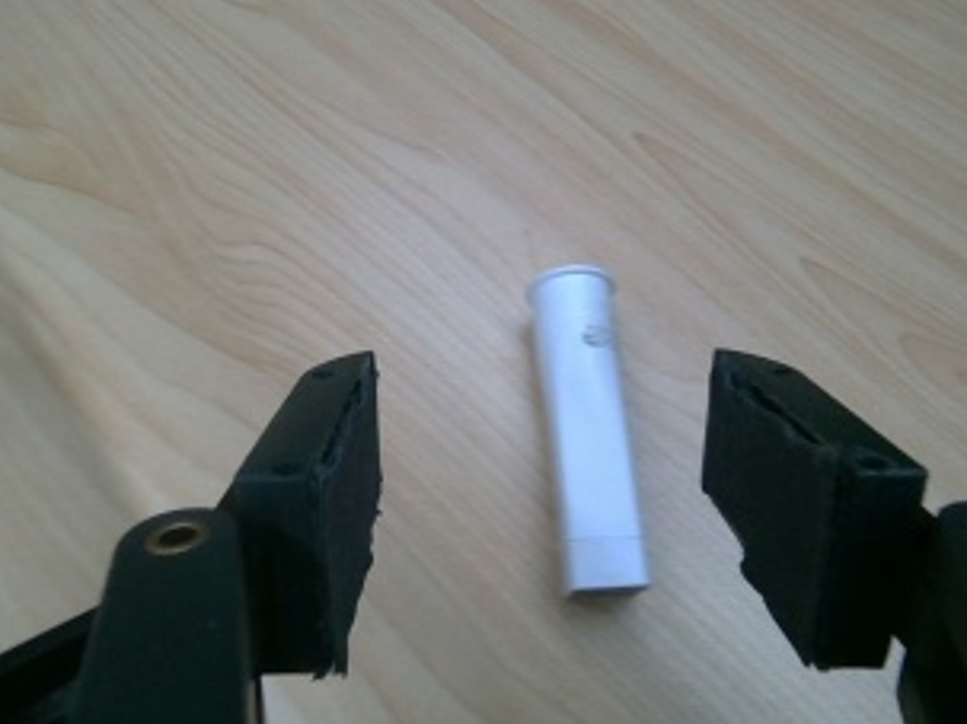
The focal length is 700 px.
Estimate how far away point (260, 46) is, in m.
0.276
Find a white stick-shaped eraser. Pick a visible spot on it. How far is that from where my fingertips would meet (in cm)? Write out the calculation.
Where the fingertips would meet: at (538, 394), depth ≈ 11.2 cm
White stick-shaped eraser: at (572, 291), depth ≈ 19.5 cm
Ahead = object depth - fingertip depth = 19.5 - 11.2 = 8.3 cm
Right of the fingertips ≈ 1.6 cm
Down from the fingertips ≈ -2.4 cm
Distance = √(ahead² + right² + down²) = √(8.3² + 1.6² + (-2.4)²) = 8.8 cm
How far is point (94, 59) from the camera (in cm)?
27.1
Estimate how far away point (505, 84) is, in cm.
26.8
